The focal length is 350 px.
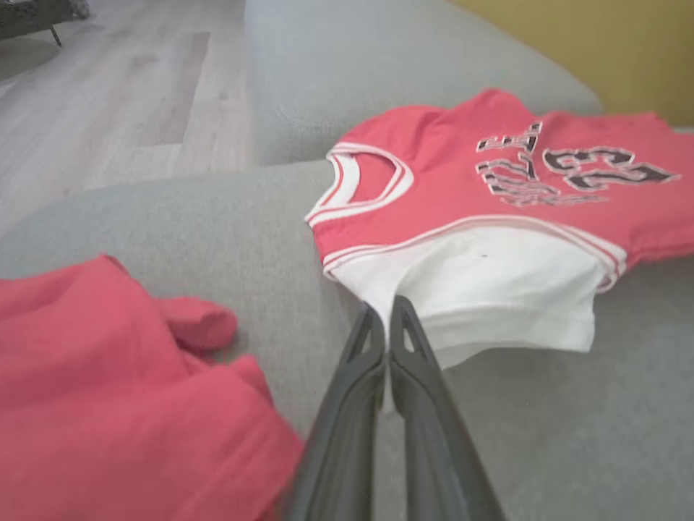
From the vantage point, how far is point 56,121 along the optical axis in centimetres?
121.2

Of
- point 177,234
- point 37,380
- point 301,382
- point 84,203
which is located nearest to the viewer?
point 37,380

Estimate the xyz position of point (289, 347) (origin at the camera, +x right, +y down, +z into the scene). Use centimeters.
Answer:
(-3.0, 4.6, 18.7)

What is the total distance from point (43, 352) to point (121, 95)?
5.058ft

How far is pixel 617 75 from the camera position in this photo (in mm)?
550

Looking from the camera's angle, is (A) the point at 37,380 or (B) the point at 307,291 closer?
(A) the point at 37,380

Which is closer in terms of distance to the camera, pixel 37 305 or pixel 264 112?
pixel 37 305

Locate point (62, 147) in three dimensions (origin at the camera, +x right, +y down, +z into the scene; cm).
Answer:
(-82.2, -32.5, 109.6)

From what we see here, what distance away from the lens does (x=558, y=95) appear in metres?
0.526

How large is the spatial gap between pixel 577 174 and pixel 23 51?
2.429 meters

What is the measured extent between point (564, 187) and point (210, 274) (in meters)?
0.256

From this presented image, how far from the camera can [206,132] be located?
114.5 cm

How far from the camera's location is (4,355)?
130 millimetres

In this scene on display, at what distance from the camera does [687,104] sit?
0.490m

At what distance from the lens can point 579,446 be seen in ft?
0.469

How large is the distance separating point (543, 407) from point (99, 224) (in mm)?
320

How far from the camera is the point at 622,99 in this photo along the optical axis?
1.802 ft

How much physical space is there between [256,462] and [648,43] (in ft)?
2.425

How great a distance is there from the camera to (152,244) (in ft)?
0.842

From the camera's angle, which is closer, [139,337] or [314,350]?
[139,337]

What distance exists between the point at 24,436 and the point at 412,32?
2.420 ft

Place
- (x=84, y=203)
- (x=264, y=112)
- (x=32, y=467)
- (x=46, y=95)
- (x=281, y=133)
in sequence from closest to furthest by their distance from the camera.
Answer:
(x=32, y=467), (x=84, y=203), (x=281, y=133), (x=264, y=112), (x=46, y=95)

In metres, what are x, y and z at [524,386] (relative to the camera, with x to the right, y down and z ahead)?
(0.087, 0.062, 0.163)
